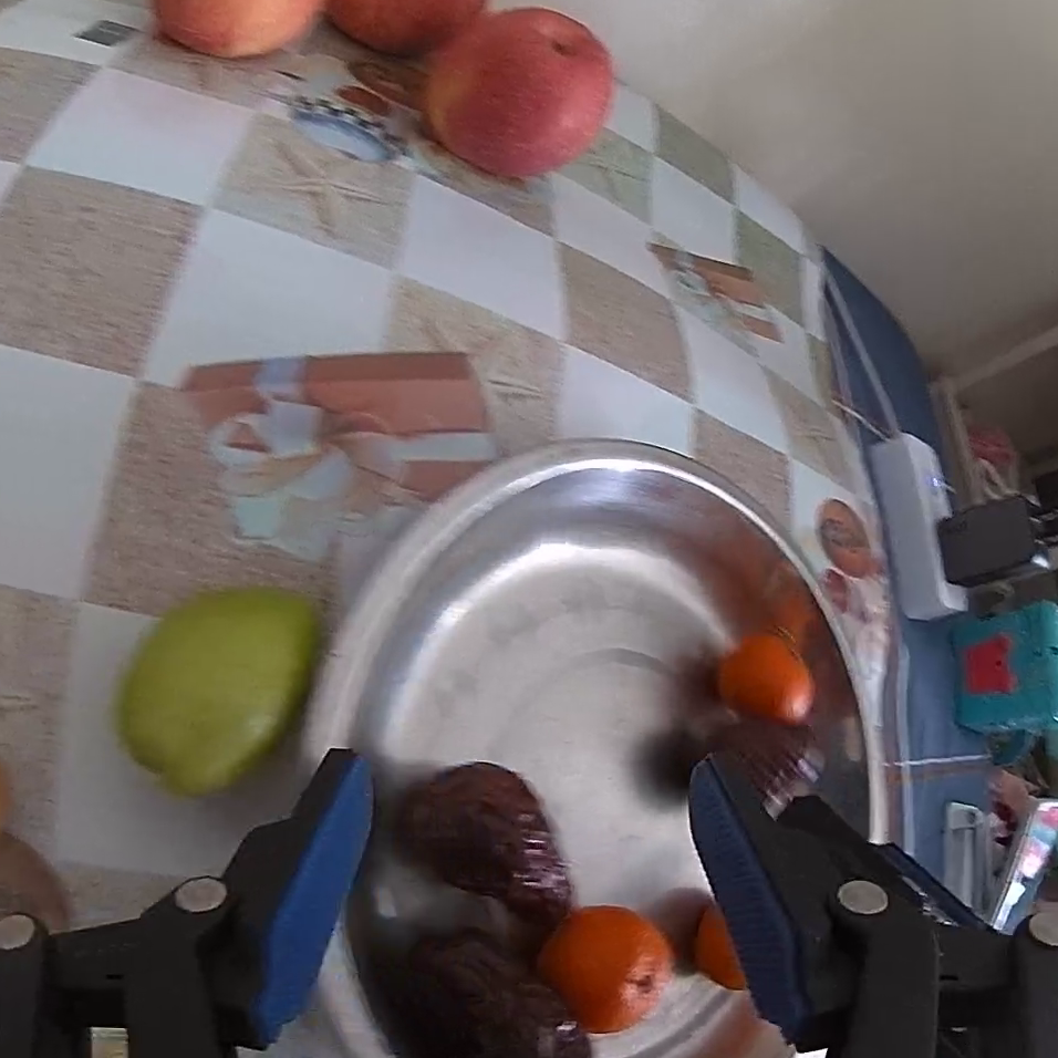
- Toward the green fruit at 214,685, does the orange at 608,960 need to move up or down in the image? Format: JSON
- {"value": "up"}
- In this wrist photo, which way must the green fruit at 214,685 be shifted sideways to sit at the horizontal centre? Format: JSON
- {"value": "right"}
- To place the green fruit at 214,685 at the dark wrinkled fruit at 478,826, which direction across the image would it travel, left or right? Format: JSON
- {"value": "right"}
